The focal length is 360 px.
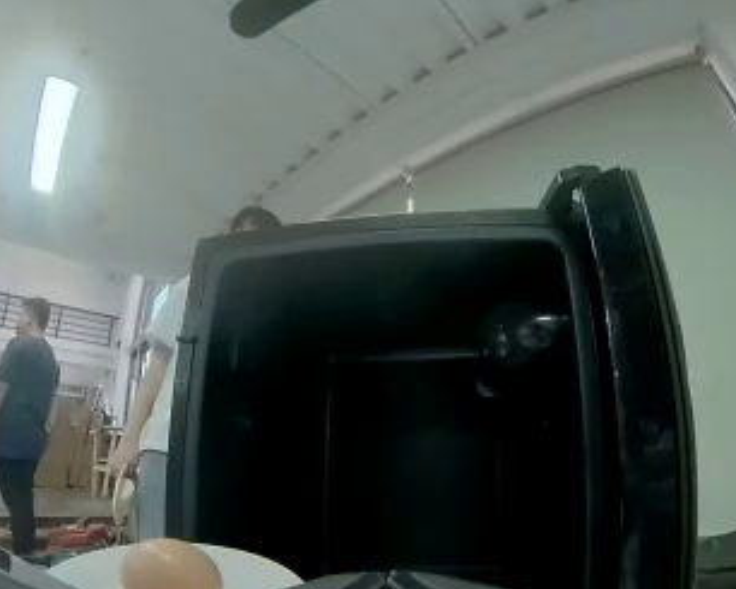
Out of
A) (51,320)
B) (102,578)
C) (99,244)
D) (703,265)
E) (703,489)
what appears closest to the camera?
(102,578)

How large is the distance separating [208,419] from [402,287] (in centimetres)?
21.8

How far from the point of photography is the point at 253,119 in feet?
7.62

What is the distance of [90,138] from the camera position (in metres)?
2.23

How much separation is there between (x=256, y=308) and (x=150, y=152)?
276.8 centimetres

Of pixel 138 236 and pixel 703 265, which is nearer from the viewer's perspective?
pixel 703 265

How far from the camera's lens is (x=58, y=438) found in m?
3.16

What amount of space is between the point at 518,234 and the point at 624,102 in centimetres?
181.4

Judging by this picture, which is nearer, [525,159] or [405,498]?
[405,498]

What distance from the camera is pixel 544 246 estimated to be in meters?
0.29

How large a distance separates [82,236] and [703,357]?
4395 millimetres

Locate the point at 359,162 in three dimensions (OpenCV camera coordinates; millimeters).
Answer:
(-56, -842, 2360)

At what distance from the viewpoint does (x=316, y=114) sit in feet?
7.58

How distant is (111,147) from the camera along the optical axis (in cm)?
235.4

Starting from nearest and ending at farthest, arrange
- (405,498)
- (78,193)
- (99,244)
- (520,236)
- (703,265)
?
(520,236) < (405,498) < (703,265) < (78,193) < (99,244)

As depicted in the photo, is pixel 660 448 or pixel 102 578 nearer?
pixel 102 578

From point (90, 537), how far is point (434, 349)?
1762 mm

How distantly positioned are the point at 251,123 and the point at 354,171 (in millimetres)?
746

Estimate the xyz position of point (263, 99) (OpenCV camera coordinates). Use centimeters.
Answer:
(-62.8, -120.7, 219.3)

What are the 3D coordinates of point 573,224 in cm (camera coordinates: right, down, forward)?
(16.4, -6.3, 27.8)

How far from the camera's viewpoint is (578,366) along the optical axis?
0.778ft

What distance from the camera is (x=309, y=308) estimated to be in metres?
0.41

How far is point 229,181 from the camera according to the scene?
112.13 inches
